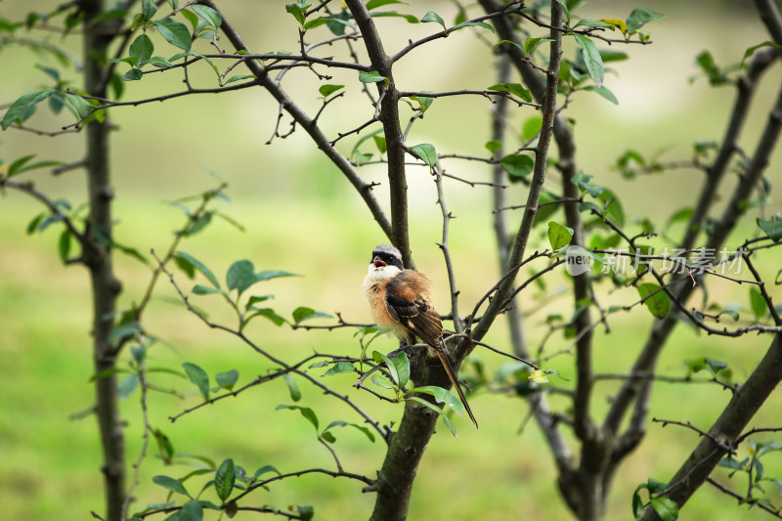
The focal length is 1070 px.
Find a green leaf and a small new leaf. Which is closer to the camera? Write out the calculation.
Green leaf: pixel (351, 425), depth: about 117.1 cm
Small new leaf: pixel (591, 59), depth: about 93.8 cm
Comparison: 93.8 < 117.1
Answer: small new leaf
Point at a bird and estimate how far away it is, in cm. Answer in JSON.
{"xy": [407, 306], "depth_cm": 121.0}
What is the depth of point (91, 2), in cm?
145.6
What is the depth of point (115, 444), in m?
1.41
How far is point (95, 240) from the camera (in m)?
1.41
